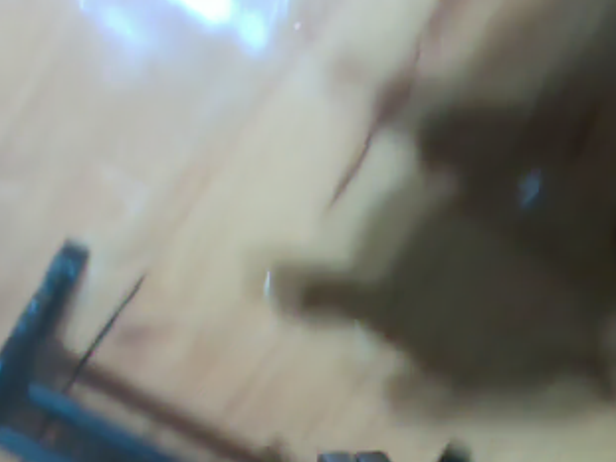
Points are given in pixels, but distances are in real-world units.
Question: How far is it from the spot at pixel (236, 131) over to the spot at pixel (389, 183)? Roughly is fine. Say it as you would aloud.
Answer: eight centimetres

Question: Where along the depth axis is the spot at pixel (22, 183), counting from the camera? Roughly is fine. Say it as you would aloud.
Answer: forty-seven centimetres

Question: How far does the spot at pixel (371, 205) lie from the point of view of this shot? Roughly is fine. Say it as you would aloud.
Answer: forty-eight centimetres

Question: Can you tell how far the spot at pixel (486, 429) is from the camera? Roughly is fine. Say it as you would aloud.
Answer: fifty-one centimetres

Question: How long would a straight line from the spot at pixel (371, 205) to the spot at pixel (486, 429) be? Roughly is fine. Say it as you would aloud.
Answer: fourteen centimetres

